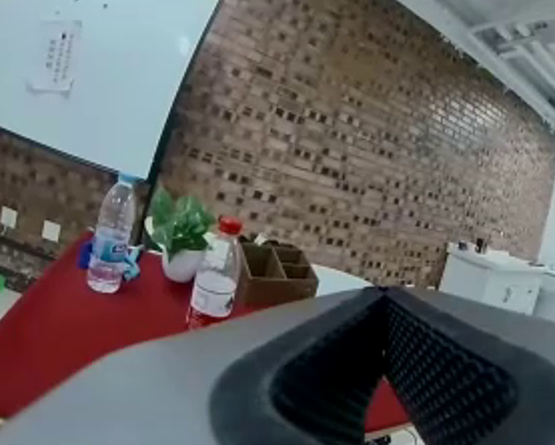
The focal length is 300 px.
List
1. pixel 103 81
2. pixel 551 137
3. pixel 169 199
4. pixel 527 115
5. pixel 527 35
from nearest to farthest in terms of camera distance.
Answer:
pixel 169 199, pixel 103 81, pixel 527 35, pixel 527 115, pixel 551 137

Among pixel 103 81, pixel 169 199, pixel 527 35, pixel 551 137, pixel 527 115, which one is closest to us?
pixel 169 199

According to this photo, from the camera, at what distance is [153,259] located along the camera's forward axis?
849 millimetres

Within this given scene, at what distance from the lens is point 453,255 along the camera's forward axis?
7.593 feet

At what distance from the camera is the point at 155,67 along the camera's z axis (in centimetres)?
124.6

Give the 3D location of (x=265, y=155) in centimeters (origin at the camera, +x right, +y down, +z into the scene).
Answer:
(-7.9, -38.6, 178.5)

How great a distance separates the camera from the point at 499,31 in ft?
5.551

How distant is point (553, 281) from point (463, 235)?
1.309 m

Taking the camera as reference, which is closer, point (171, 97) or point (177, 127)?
point (171, 97)

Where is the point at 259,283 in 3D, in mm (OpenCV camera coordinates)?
(-43, 140, 732)

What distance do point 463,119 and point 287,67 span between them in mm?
1604

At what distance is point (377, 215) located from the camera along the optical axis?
6.864 ft

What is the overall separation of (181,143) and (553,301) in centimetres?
365.6

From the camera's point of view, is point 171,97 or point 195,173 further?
point 195,173

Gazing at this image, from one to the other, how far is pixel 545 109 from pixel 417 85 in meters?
1.938

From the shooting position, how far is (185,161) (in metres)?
1.683

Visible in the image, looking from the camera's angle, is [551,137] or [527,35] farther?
[551,137]

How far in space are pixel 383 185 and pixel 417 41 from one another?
1.178m

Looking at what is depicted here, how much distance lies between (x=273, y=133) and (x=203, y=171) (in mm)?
451

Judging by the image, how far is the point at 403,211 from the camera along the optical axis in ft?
7.043

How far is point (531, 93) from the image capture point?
84.75 inches

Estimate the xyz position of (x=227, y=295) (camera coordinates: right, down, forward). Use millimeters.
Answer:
(-77, 111, 488)

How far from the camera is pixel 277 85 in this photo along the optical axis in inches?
66.87
